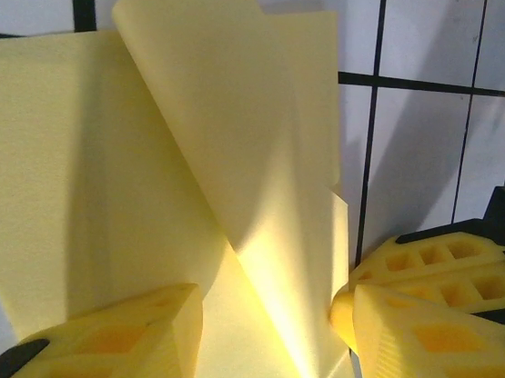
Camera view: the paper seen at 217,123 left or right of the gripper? left
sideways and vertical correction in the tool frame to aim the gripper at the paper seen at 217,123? left: 1.3 cm, then up: 4.6 cm
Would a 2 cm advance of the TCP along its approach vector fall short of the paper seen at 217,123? nope
